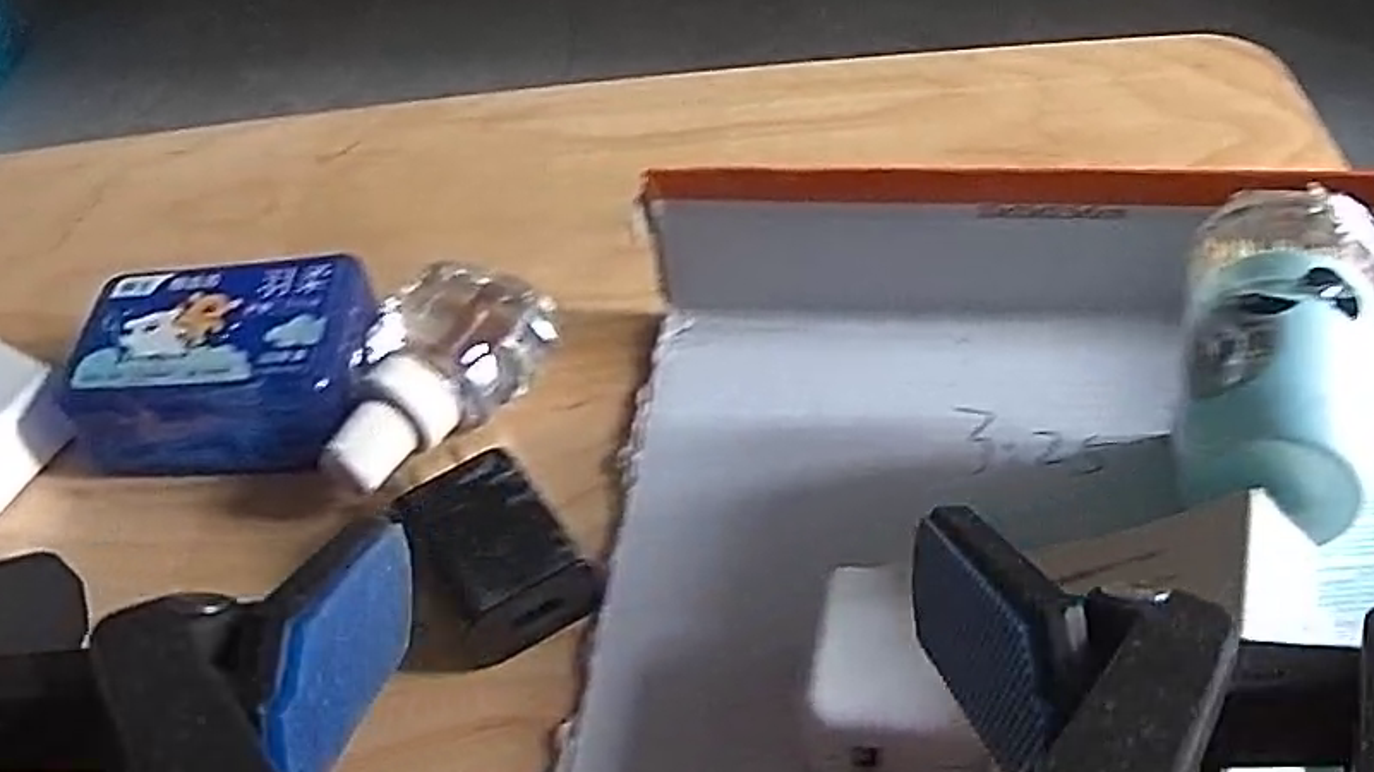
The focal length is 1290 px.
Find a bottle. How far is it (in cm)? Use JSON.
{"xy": [453, 342], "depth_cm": 33.9}
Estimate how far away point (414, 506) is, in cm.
30.3
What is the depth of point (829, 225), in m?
0.342
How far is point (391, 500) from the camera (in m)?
0.330
